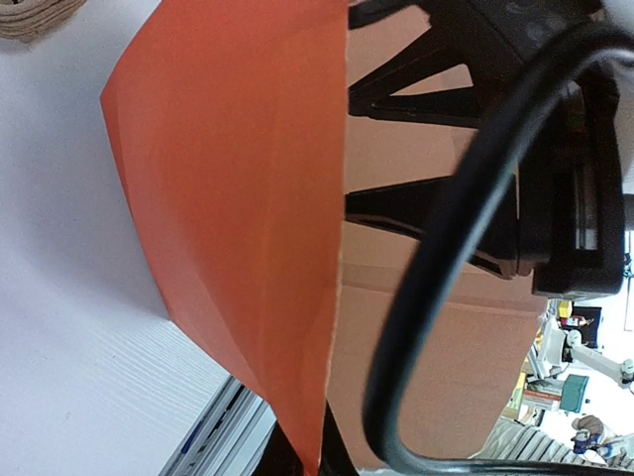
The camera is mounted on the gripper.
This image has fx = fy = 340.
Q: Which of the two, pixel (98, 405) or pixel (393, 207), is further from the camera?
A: pixel (98, 405)
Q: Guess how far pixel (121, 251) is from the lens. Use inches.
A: 10.4in
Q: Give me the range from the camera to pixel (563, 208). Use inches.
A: 2.7in
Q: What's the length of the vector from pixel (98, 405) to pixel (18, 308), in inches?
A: 4.4in
